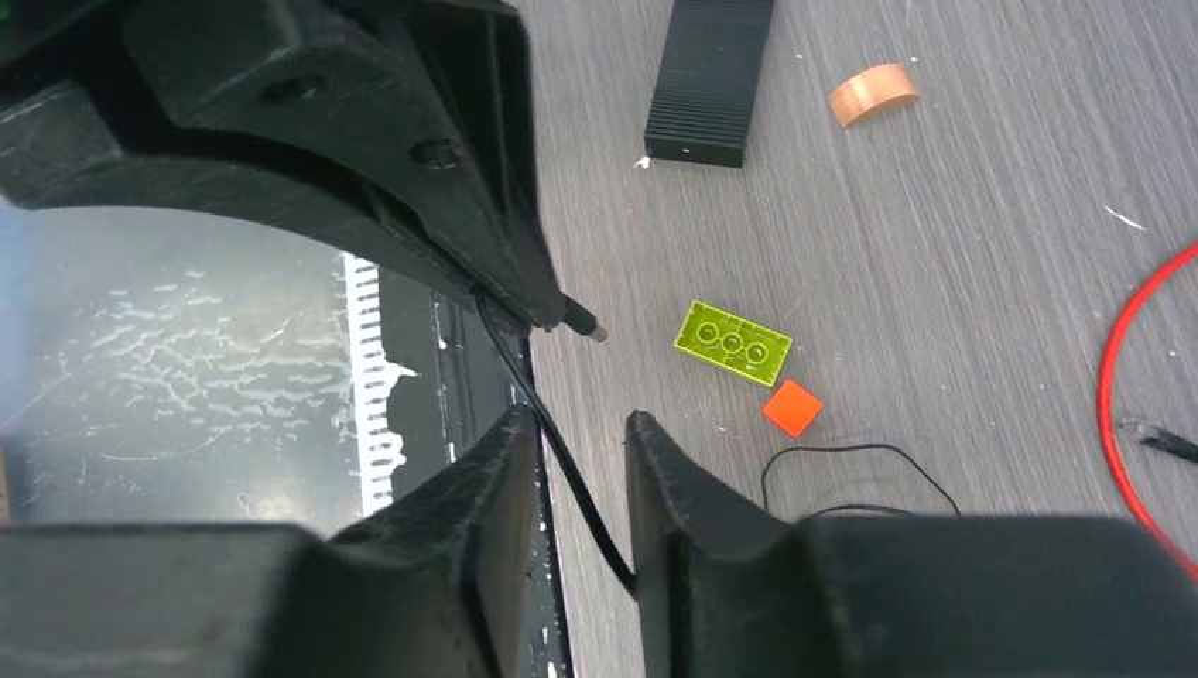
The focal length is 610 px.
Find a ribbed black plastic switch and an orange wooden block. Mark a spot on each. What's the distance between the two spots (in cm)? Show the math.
Ribbed black plastic switch: pixel (701, 112), depth ≈ 39.7 cm
Orange wooden block: pixel (791, 408), depth ≈ 35.7 cm
Offset in the image plane ≈ 19.5 cm
Depth offset = 39.7 - 35.7 = 4.0 cm
Straight-line distance = sqrt(offset in the image plane^2 + depth offset^2) = sqrt(19.5^2 + 4.0^2) = 19.9 cm
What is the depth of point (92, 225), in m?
0.51
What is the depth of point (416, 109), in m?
0.09
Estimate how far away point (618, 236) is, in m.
0.42
